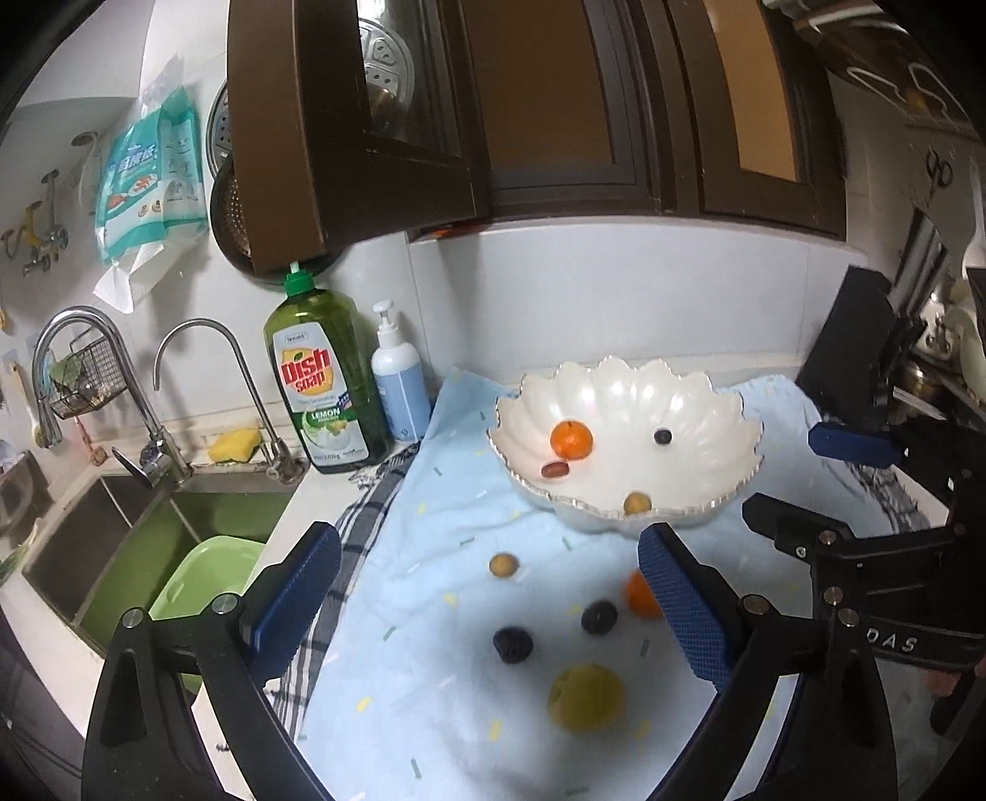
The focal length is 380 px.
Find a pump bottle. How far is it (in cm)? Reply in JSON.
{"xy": [401, 376], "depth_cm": 43.5}
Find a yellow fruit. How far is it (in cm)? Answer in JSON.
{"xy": [586, 697], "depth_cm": 16.7}
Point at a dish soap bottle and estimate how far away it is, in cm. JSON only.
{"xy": [327, 382], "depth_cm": 39.4}
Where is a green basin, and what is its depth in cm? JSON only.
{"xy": [204, 573], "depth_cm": 49.8}
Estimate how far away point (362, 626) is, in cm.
26.1
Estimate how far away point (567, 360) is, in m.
0.502
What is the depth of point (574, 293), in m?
0.451
